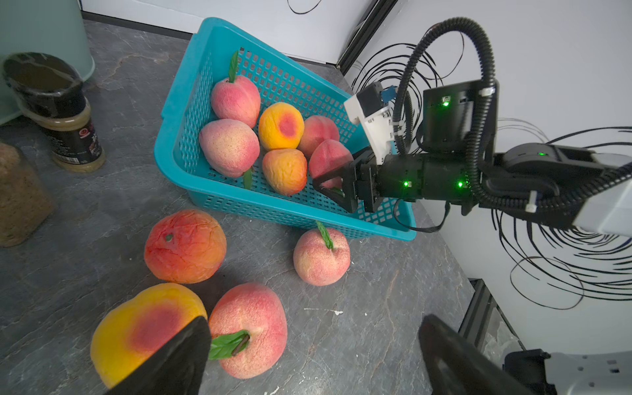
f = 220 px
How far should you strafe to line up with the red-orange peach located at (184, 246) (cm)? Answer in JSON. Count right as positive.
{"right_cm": -11.9}
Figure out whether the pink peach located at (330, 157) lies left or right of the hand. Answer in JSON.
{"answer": "right"}
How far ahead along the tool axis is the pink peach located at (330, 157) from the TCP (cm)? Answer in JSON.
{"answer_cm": 26.2}
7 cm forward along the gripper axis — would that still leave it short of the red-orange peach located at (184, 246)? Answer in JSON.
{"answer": true}
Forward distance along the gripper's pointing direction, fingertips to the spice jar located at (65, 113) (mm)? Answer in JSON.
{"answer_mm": 129}
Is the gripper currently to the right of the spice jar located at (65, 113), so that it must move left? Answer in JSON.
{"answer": true}
